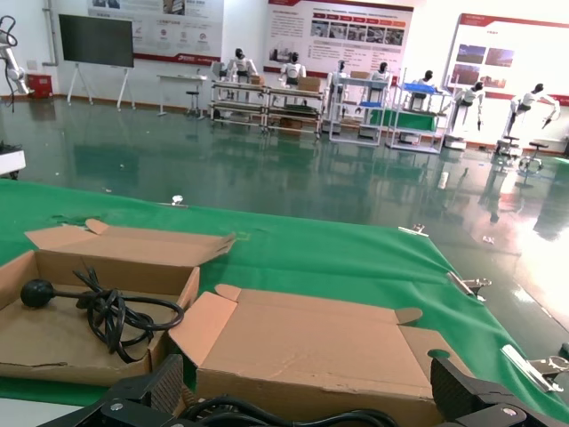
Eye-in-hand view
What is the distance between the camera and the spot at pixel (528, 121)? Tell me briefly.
From the lens, the spot at pixel (528, 121) is about 628.7 centimetres away.
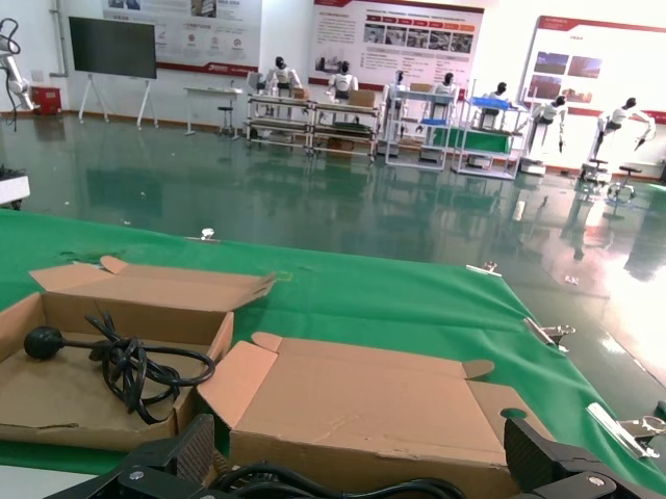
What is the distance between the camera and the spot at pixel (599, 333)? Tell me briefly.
From the lens, the spot at pixel (599, 333) is about 249.1 centimetres away.
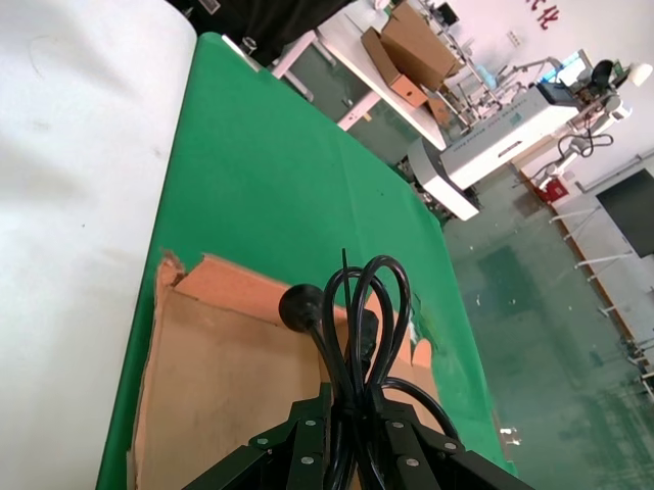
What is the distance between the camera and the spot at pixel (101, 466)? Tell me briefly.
From the lens, the spot at pixel (101, 466) is about 23.9 centimetres away.
